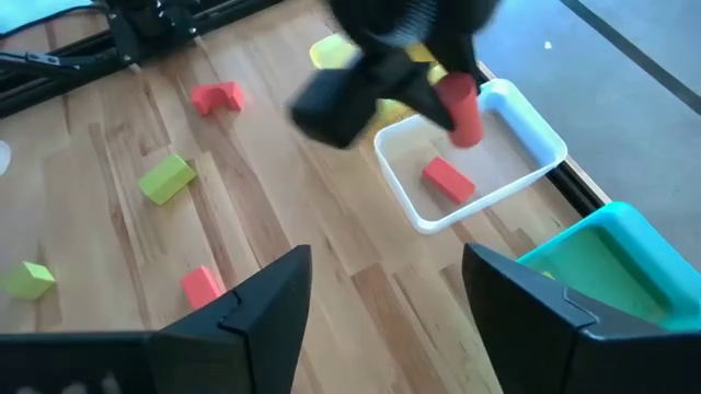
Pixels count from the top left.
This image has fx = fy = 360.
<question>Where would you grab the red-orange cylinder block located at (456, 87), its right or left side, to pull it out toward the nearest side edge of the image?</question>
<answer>Right.</answer>
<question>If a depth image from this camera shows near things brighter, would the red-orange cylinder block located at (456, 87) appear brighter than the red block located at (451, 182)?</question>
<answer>Yes.</answer>
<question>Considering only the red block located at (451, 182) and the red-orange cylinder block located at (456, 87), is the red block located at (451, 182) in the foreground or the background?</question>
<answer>The background.</answer>
